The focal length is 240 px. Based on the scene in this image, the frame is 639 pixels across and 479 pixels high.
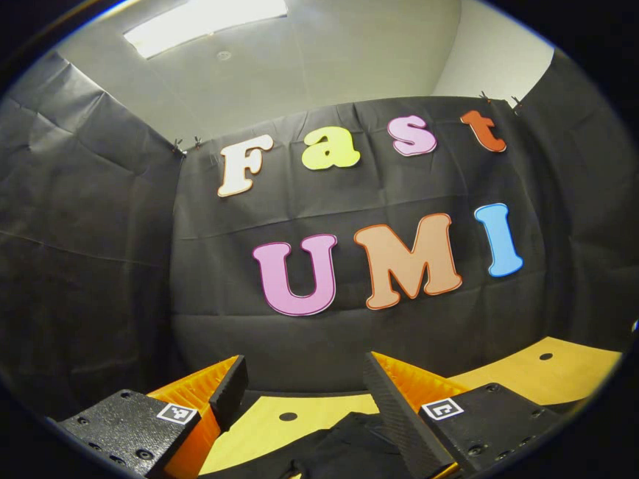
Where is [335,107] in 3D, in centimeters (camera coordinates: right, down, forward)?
(9.1, -74.9, 98.8)

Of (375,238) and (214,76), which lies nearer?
(375,238)

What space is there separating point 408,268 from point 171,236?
39.51 inches

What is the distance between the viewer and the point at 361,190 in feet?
2.673

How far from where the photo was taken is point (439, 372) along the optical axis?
1.948ft

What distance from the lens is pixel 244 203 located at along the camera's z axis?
0.911 metres

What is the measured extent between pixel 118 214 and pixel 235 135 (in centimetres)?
75.9

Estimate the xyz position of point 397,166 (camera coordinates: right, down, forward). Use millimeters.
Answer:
(301, -313, 812)

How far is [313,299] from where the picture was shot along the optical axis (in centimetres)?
73.5

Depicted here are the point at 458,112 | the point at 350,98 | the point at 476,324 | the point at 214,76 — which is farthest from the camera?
the point at 350,98

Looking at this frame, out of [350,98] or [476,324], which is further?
[350,98]

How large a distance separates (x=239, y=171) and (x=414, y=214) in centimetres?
76.5

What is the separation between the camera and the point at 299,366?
2.211 ft

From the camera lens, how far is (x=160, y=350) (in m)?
0.634

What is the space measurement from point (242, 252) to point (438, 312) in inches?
28.97

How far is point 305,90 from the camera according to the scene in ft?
6.654

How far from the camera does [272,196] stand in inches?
35.06

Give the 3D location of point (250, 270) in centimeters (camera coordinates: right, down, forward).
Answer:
(-24.9, 12.7, 81.1)

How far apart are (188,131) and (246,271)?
2.491m

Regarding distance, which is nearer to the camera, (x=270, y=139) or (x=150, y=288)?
(x=150, y=288)

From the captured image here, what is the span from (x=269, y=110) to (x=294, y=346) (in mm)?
2628

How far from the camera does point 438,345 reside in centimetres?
62.3

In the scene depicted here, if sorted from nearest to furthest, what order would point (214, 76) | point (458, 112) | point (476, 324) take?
point (476, 324), point (458, 112), point (214, 76)
